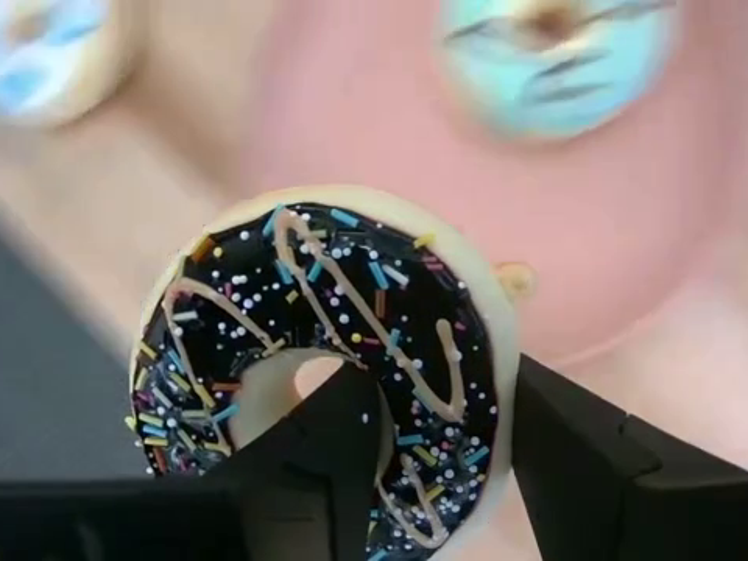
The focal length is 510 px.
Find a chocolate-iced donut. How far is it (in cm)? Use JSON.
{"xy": [329, 271], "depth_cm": 8.3}
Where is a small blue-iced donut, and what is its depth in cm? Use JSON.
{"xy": [553, 61], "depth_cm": 17.6}
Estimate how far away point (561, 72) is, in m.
0.176
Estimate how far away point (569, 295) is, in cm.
19.4
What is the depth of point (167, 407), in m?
0.092
